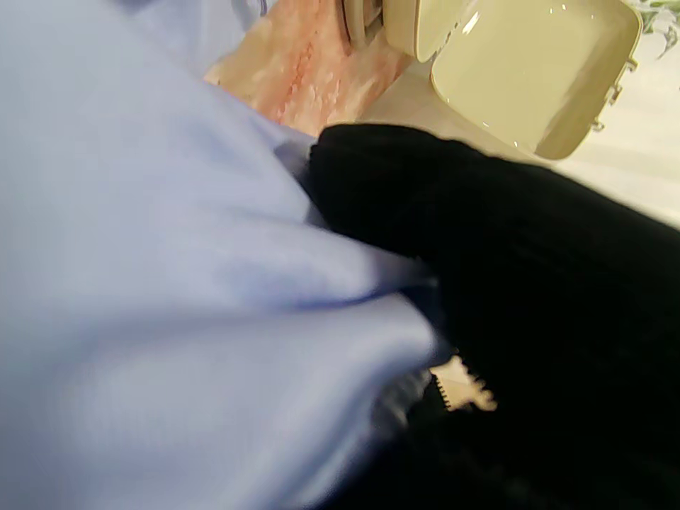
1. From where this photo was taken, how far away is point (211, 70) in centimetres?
27.6 cm
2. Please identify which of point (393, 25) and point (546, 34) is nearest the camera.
point (393, 25)
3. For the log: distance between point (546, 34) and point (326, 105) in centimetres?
33.1 cm
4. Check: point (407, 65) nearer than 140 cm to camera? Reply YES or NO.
YES
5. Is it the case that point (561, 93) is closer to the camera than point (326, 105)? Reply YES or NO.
NO
